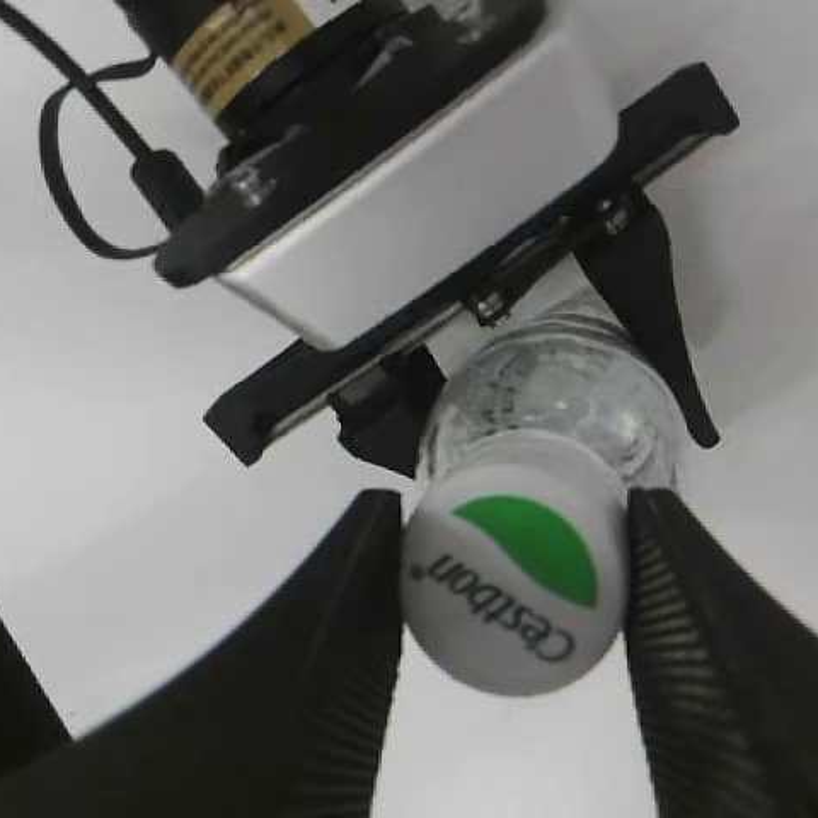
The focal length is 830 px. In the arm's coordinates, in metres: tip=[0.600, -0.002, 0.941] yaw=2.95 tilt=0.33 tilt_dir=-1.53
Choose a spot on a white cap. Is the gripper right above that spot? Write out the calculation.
White cap: pixel (513, 588)
Where the gripper would land: (517, 553)
Error right in the image ≈ -0.001 m
Error up in the image ≈ -0.002 m
Image right, in the arm's axes = (cos(yaw), sin(yaw)) = (cos(2.95), sin(2.95)) = (-0.982, 0.190)
Image up, in the arm's axes = (-sin(yaw), cos(yaw)) = (-0.190, -0.982)
Move = error right * image right + error up * image up = -0.001 * (-0.982, 0.190) + (-0.002) * (-0.190, -0.982) = (0.001, 0.002) m
Goal = tip + move = (0.600, -0.002) + (0.001, 0.002) = (0.601, 0.000) m
Distance to move = sqrt(0.001^2 + 0.002^2) = 0.002 m
Lined up (within 0.02 m)? 0.002 < 0.02, so yes
